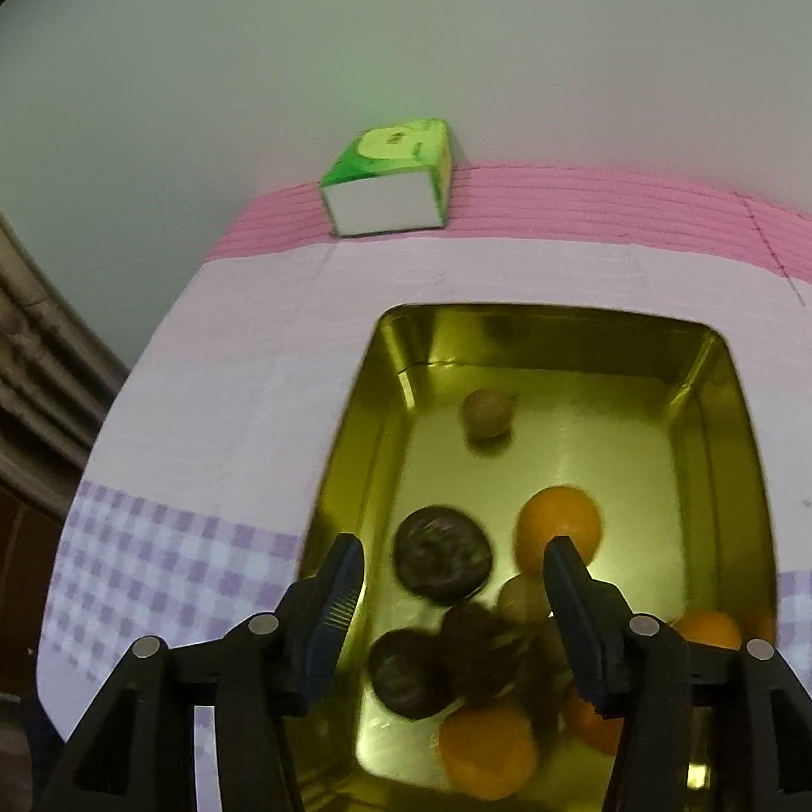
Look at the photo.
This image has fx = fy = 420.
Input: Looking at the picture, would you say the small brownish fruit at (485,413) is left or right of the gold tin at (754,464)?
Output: left
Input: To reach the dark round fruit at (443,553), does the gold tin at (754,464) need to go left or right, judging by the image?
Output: left
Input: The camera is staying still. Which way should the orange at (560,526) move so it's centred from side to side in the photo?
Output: left
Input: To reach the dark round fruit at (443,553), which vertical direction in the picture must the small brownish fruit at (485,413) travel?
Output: down
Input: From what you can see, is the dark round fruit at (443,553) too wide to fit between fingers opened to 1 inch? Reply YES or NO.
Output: YES
